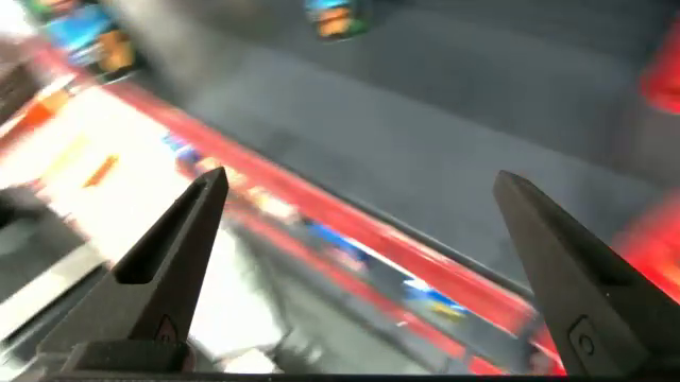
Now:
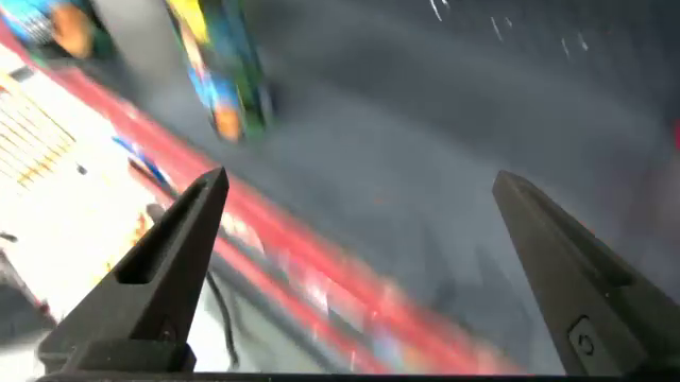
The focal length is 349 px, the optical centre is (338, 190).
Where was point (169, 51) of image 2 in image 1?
[202, 57]
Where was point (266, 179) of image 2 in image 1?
[298, 160]
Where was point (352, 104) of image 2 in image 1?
[365, 84]
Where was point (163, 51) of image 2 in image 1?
[197, 58]
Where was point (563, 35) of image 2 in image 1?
out of view
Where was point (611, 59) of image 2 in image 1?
out of view
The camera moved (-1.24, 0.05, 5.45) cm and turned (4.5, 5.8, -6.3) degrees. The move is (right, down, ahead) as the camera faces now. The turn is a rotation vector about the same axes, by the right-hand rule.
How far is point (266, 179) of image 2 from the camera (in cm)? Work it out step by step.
Same point in image 1: (298, 160)
Lens distortion: small
With the camera's turn undone = (298, 160) rotated by (-4.5, -5.8, 6.3) degrees = (264, 181)
Shift in x = 264 - 266 = -2 px, too small to triangulate
Depth by eye ≈ 31.8 cm
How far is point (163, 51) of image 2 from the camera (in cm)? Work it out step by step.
Same point in image 1: (197, 58)
Lens distortion: small
With the camera's turn undone = (197, 58) rotated by (-4.5, -5.8, 6.3) degrees = (173, 67)
Shift in y = 67 - 51 = 16 px
Pixels from centre = 67 - 190 = -123 px
Depth = (focal length × move down - pixels from centre × move ahead) / shift = (349 × 0.05 - (-123) × 5.45) / 16 = (17.45 - (-670.35)) / 16 = 687.8 / 16 = 43.0 cm
